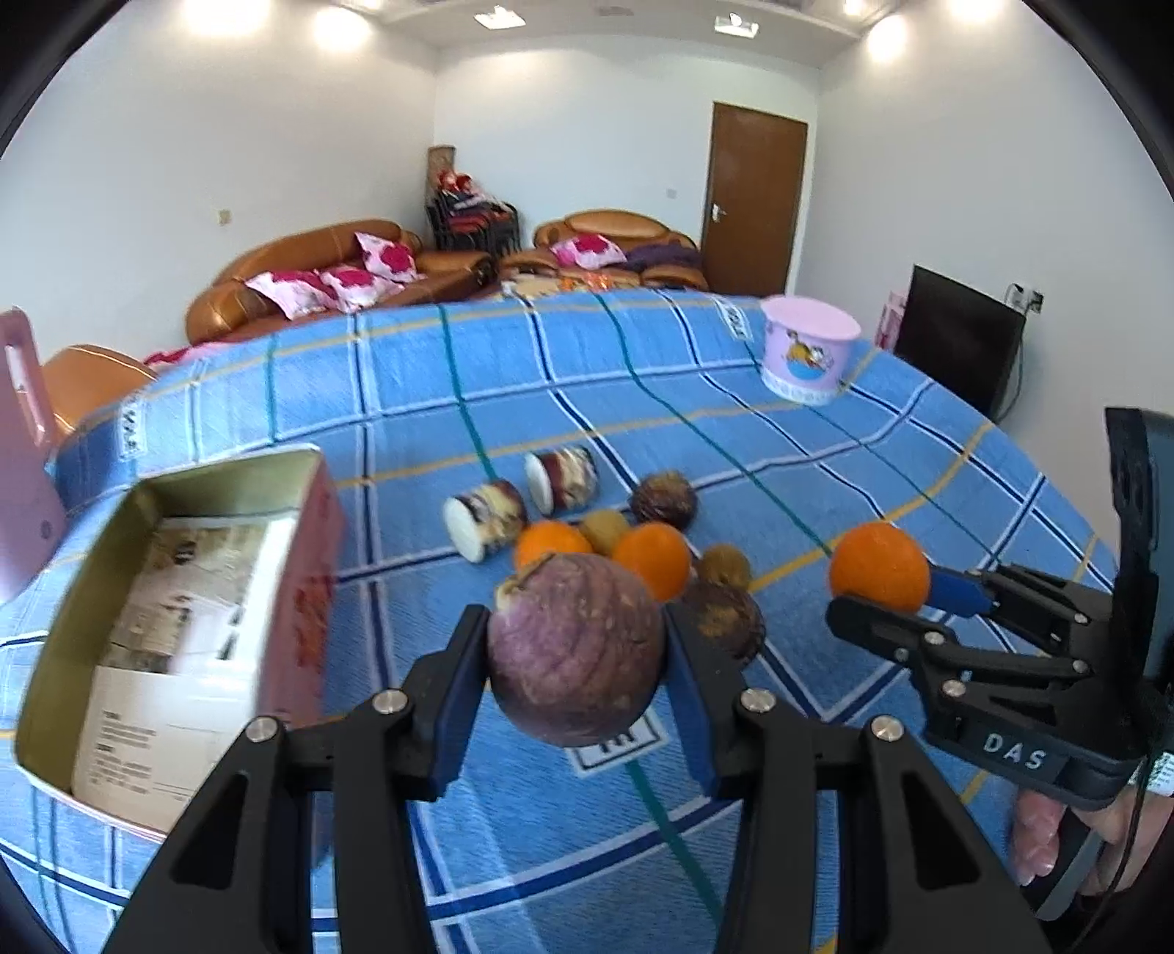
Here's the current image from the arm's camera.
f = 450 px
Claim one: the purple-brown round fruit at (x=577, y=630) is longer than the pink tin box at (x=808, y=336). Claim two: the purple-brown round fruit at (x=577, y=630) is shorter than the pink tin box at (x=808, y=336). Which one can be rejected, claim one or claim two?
Claim one
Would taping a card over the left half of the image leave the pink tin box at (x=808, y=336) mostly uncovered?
Yes
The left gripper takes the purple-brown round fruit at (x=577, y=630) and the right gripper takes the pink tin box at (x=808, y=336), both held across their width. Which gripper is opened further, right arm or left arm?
Right arm
